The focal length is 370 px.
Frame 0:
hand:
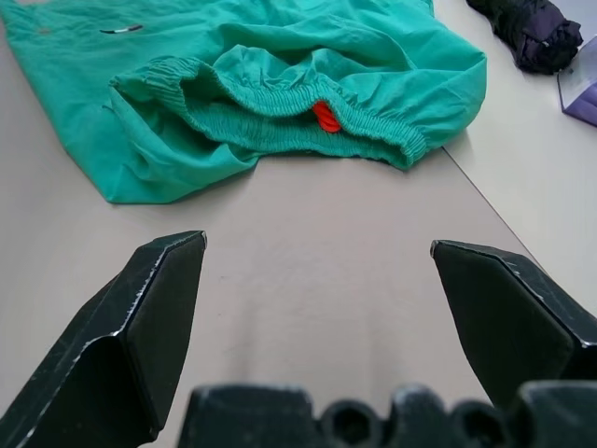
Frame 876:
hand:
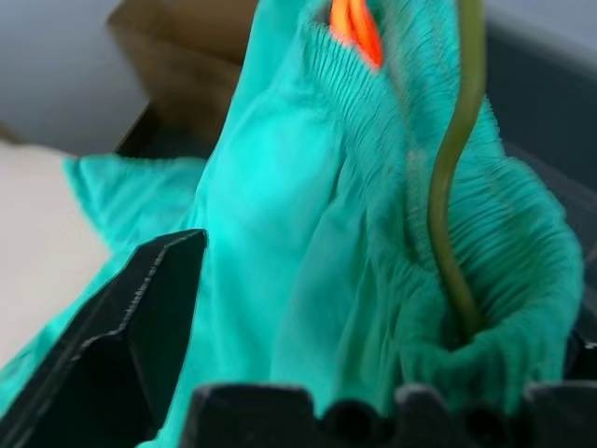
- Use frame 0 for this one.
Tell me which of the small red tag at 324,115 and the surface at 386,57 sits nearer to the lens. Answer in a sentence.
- The small red tag at 324,115 is the nearer one.
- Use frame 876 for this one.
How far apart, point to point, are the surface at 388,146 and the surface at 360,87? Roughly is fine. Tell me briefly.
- roughly 29 mm
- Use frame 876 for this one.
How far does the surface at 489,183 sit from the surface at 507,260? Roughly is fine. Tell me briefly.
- About 16 mm apart.
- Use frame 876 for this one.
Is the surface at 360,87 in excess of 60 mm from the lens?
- yes
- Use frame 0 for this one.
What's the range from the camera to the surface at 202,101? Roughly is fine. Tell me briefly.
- About 234 mm from the camera.
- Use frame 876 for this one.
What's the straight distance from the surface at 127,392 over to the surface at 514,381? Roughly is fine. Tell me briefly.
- Estimated: 69 mm.
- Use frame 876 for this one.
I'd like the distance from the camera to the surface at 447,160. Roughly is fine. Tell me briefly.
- About 76 mm from the camera.
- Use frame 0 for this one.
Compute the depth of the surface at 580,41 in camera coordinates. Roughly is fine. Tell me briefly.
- Estimated at 438 mm.
